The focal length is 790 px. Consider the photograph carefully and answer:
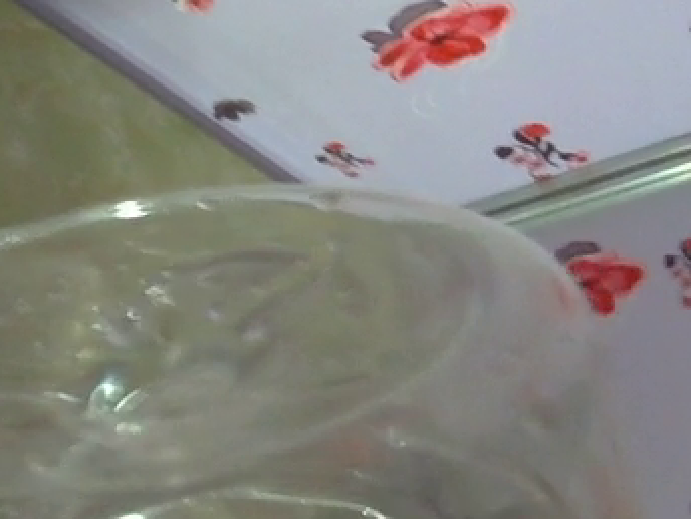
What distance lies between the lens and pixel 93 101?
1.994 feet

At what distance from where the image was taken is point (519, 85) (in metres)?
0.724

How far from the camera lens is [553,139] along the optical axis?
31.56 inches

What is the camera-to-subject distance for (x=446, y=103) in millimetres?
739

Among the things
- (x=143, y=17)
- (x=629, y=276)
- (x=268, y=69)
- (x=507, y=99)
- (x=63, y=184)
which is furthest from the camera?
(x=629, y=276)

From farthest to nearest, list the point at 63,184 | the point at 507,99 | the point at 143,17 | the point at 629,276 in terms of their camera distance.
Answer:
the point at 629,276 > the point at 507,99 > the point at 143,17 > the point at 63,184

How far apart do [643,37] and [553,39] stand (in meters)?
0.074

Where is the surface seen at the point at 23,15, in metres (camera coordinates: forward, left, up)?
(0.569, 0.239, 0.181)

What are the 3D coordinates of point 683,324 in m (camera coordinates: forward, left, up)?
(0.773, -0.318, -0.062)

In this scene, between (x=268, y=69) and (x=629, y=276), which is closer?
(x=268, y=69)

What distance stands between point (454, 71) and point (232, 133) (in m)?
0.215

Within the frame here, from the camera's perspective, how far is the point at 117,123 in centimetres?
62.6

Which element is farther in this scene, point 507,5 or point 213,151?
point 213,151

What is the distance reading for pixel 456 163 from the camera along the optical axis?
835 mm

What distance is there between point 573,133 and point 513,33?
0.550 feet

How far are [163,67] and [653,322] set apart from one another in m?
0.520

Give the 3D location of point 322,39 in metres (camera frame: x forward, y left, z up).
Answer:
(0.655, 0.020, 0.181)

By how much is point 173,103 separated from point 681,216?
1.660 ft

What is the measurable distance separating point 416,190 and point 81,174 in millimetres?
406

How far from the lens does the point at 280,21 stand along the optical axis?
63.2cm

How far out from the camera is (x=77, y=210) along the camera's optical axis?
564mm

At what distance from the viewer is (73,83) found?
59.4 centimetres

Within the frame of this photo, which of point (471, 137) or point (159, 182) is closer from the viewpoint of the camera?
point (159, 182)
